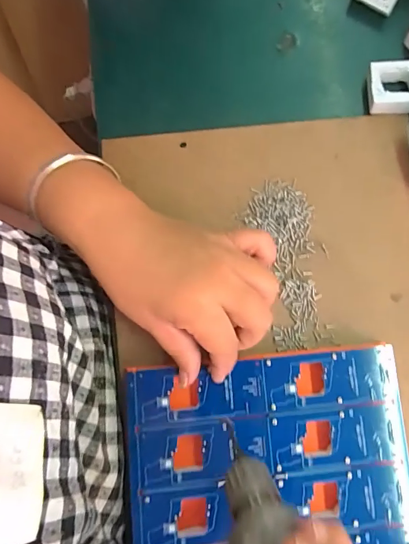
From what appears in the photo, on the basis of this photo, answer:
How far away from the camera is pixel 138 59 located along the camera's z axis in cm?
38.7

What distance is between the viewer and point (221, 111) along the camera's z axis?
37.1cm

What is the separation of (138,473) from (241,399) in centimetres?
8.4

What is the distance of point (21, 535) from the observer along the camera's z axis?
176mm

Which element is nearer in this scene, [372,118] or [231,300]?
[231,300]

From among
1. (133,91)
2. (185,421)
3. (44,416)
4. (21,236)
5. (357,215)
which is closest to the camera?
(44,416)

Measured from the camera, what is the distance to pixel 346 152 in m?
0.329

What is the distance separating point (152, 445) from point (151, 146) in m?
0.234

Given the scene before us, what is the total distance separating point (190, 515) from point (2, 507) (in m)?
0.137

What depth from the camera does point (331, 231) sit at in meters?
0.317

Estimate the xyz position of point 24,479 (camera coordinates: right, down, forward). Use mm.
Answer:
(-76, 90, 181)

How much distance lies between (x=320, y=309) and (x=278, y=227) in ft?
0.242

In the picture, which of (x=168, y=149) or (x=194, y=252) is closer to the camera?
(x=194, y=252)

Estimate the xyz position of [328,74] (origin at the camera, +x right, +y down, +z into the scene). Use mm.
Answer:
(111, -173, 348)

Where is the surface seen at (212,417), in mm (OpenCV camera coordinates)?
(7, 102, 275)

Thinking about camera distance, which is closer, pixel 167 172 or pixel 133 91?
pixel 167 172

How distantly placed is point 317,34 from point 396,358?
290 mm

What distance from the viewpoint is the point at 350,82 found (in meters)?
0.344

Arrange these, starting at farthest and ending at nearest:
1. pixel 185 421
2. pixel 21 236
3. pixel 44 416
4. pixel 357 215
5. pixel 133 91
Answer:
1. pixel 133 91
2. pixel 357 215
3. pixel 185 421
4. pixel 21 236
5. pixel 44 416

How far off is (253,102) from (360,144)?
0.101 meters

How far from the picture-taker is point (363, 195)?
0.320m

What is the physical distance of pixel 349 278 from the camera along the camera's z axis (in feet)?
1.010

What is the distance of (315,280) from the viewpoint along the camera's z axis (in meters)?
0.308
